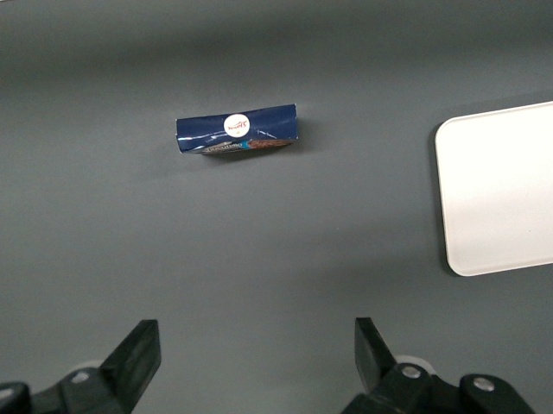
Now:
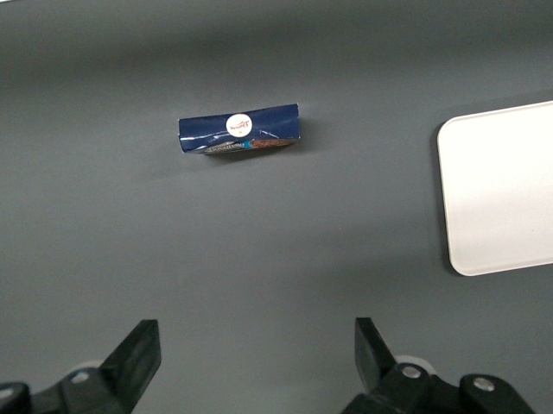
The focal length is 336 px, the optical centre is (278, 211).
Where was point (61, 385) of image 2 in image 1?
on the gripper
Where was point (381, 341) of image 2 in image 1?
on the gripper
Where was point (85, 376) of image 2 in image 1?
on the gripper
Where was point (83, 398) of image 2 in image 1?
on the gripper
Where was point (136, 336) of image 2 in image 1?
on the gripper
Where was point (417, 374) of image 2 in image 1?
on the gripper
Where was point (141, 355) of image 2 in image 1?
on the gripper
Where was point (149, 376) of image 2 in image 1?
on the gripper
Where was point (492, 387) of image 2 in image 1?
on the gripper
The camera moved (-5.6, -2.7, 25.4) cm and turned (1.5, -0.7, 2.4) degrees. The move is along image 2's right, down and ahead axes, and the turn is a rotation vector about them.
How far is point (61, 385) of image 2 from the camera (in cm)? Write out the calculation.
Match in image 1: it moves with the camera, so can't triangulate
Depth by eye ≈ 10.2 cm
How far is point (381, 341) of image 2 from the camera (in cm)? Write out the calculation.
Match in image 1: it moves with the camera, so can't triangulate
Depth by eye ≈ 12.4 cm
